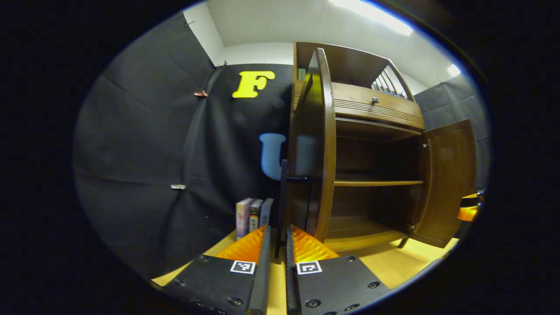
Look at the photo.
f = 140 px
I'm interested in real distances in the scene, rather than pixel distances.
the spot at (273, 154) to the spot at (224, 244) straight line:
59.6 cm.
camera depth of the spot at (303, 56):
63.1 cm.
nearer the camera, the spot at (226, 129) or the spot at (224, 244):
The spot at (224, 244).
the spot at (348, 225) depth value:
61.8 cm.
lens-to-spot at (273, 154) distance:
81.6 cm.
